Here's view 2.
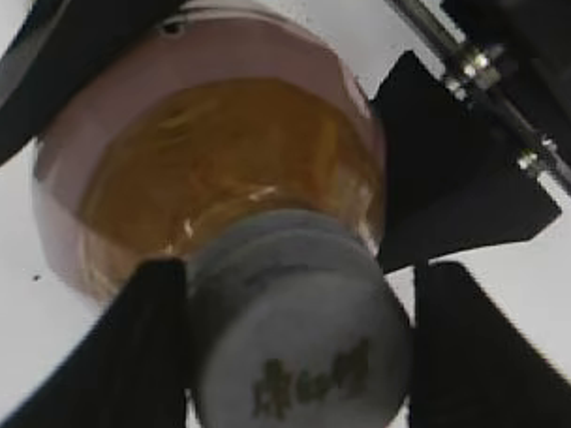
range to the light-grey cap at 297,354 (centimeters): 11
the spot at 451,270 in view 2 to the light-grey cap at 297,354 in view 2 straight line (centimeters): 2
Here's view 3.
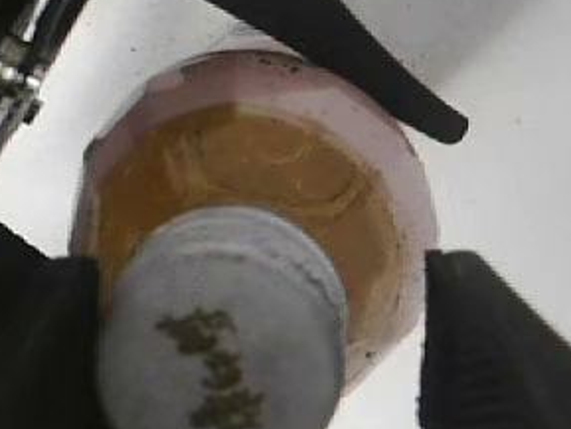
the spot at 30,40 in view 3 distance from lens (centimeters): 15
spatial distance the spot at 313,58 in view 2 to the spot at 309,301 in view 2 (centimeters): 6
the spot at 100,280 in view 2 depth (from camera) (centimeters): 14
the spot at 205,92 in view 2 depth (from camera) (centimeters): 14
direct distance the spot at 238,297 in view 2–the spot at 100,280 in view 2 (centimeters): 4
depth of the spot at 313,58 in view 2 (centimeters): 15
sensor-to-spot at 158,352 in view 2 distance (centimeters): 10
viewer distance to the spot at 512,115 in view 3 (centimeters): 32
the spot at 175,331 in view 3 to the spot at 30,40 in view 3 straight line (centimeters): 6
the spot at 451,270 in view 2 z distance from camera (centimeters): 11
